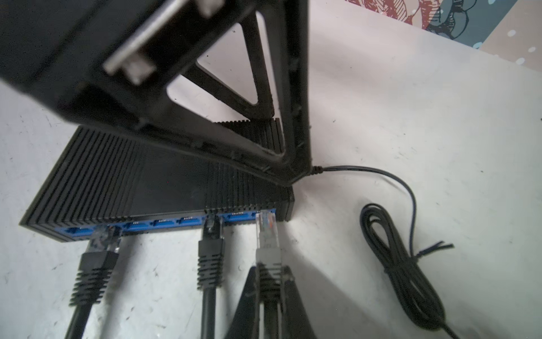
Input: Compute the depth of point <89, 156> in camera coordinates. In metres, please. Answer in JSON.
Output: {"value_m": 0.115}
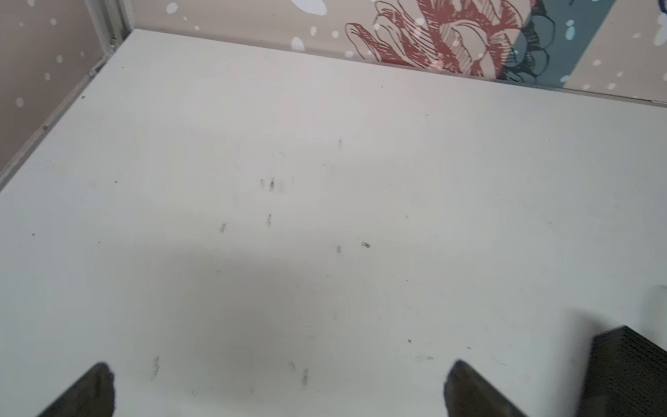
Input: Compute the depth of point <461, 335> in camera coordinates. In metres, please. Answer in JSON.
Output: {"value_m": 0.275}
